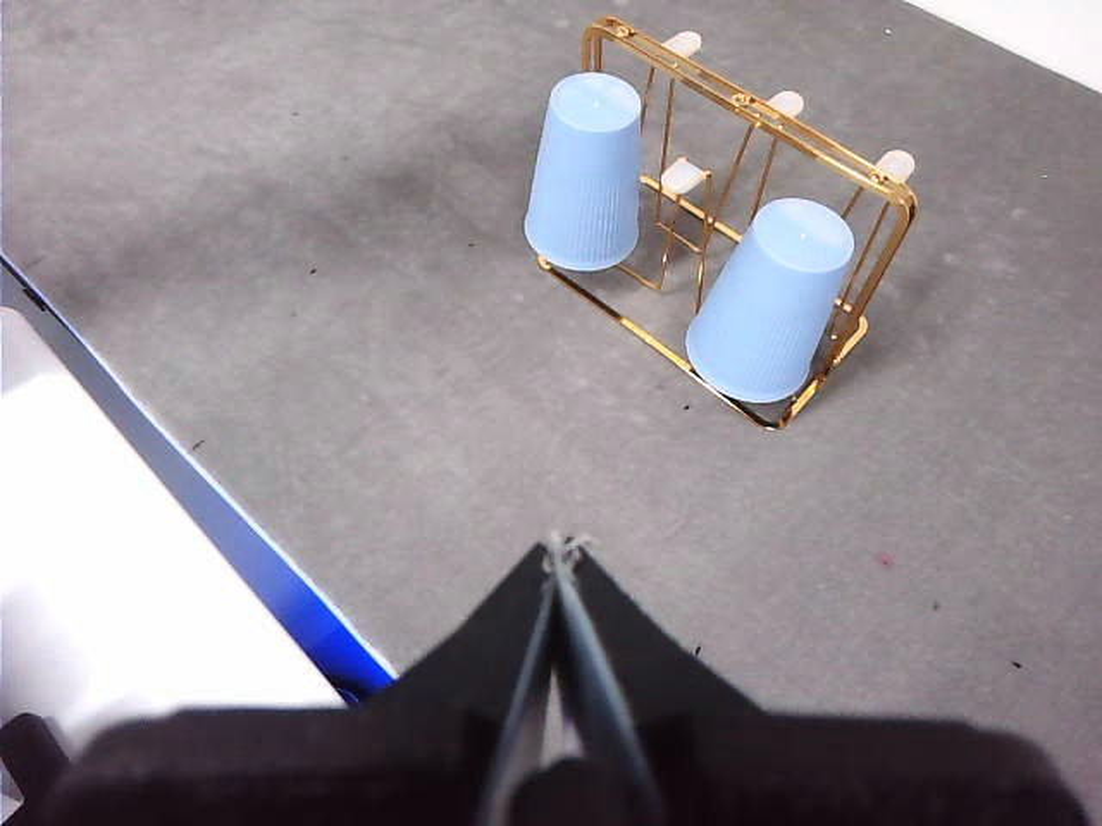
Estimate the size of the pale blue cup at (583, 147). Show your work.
Actual size ≈ 12.1 cm
Edge pixels: (580, 269), (585, 73)
Size in the image = √((585 − 580)² + (269 − 73)²) = 196 px
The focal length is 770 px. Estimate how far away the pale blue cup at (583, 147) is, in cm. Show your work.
Distance from the camera = focal length × actual size ÷ size in the image = 770 × 12.1 ÷ 196 = 47.5 cm
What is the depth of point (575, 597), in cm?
10.8
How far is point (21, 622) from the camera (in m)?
0.436
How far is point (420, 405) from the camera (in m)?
0.529
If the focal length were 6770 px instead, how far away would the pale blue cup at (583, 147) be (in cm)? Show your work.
Distance from the camera = focal length × actual size ÷ size in the image = 6770 × 12.1 ÷ 196 = 417.9 cm
